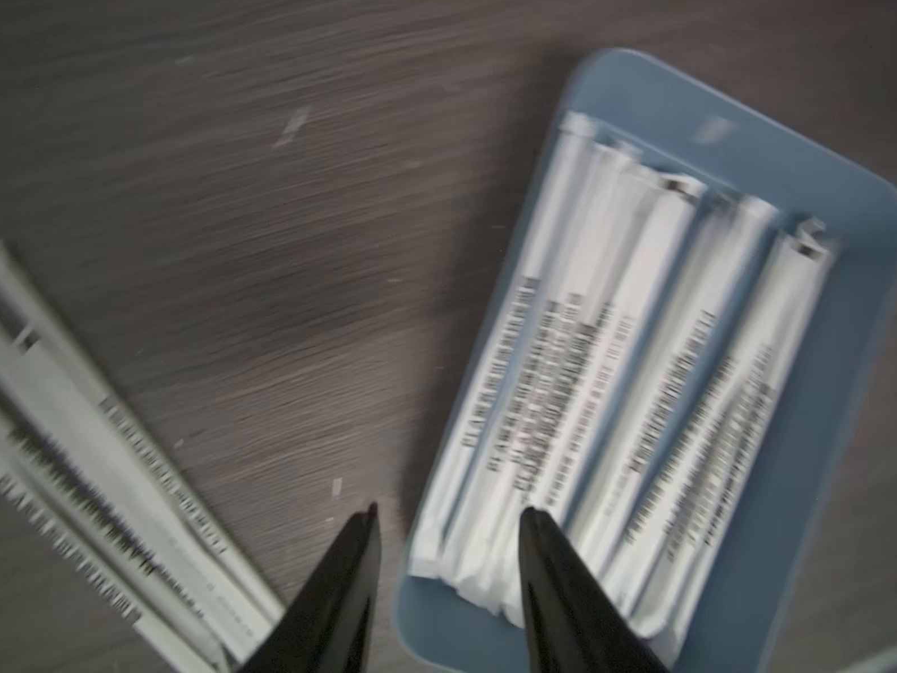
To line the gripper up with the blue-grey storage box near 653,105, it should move 3.9 inches to the right and 3.7 inches up.
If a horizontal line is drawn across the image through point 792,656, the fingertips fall above it.
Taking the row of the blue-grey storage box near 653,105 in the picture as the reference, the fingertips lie below it.
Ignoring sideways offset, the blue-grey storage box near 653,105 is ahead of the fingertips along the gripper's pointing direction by 5.5 inches.
